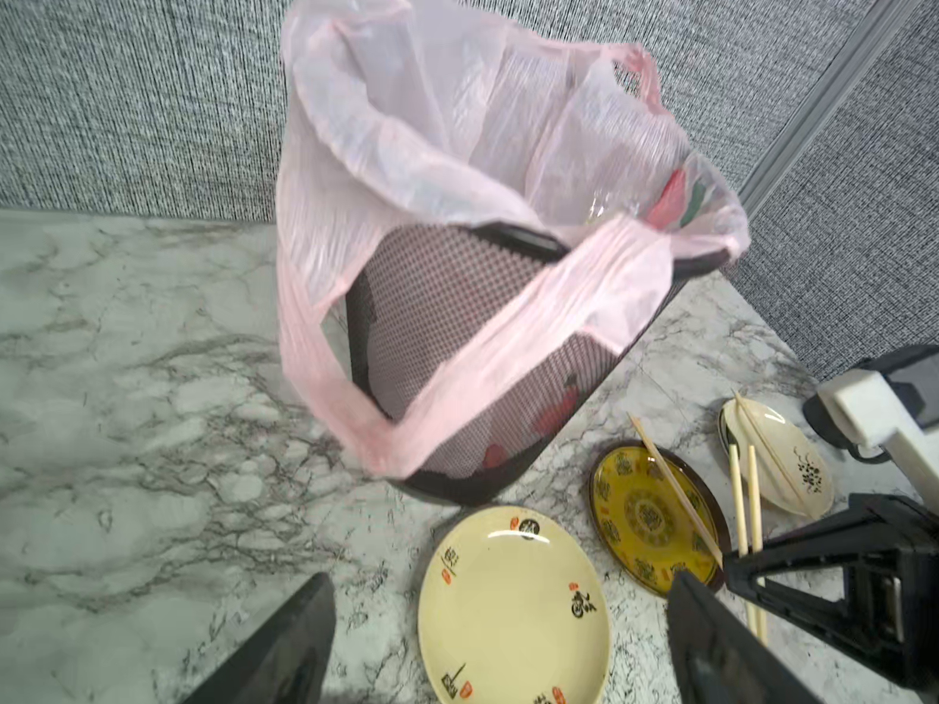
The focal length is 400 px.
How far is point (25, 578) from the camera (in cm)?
24.2
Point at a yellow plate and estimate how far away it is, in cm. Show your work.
Pixel: (514, 628)
Endpoints: (418, 610), (607, 610)
Apparent size = 607 - 418 = 189 px
Physical size ≈ 14.6 cm
Distance from the camera = focal length * physical size / apparent size = 400 * 14.6 / 189 = 30.9 cm
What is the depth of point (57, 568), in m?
0.248
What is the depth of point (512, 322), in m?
0.101
